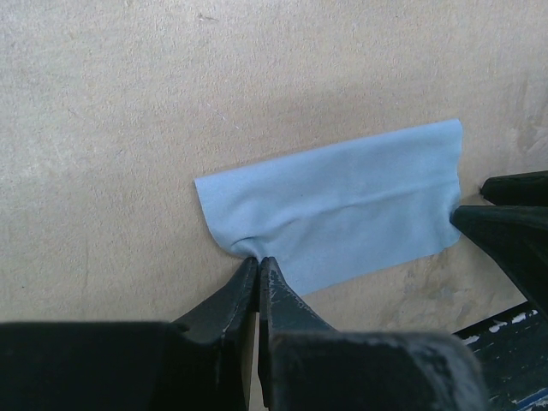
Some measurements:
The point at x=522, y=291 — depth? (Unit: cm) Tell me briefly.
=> It's 15.6 centimeters away.
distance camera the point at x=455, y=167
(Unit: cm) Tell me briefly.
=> Estimated at 17.9 centimeters.
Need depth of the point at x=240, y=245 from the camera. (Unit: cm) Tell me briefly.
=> Somewhere near 14.7 centimeters.
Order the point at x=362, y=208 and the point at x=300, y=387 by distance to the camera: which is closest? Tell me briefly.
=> The point at x=300, y=387 is closer.
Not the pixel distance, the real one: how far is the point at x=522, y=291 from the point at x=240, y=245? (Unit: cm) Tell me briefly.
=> Around 13.5 centimeters, point to point.
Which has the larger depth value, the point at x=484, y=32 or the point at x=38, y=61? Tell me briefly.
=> The point at x=484, y=32, I'd say.
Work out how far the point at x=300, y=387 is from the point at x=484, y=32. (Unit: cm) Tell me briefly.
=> Around 20.9 centimeters.
